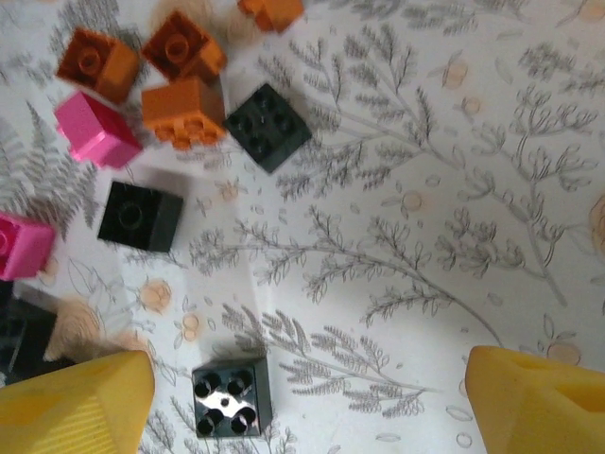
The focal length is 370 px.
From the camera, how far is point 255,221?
19.5 cm

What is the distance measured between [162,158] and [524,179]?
19.0 cm

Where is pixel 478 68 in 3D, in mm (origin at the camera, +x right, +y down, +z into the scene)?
(86, -78, 181)

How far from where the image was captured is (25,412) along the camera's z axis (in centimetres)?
7.0

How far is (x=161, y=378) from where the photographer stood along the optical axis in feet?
0.642

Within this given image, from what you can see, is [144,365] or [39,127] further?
[39,127]

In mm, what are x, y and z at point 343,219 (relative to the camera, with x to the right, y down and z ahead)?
(19, -3, 186)

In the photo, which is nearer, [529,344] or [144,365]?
[144,365]

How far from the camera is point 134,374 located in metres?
0.085

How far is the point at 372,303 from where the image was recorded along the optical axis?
0.179 m

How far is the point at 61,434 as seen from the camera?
0.061 meters

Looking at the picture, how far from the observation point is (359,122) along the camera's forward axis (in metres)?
0.190

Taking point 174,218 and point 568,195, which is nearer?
point 568,195

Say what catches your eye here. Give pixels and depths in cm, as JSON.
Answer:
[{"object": "black lego", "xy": [232, 397], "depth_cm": 16.6}]

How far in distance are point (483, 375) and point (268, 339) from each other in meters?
0.120

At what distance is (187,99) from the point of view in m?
0.176

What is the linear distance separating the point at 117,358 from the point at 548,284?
0.565 feet

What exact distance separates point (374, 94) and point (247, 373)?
0.151m
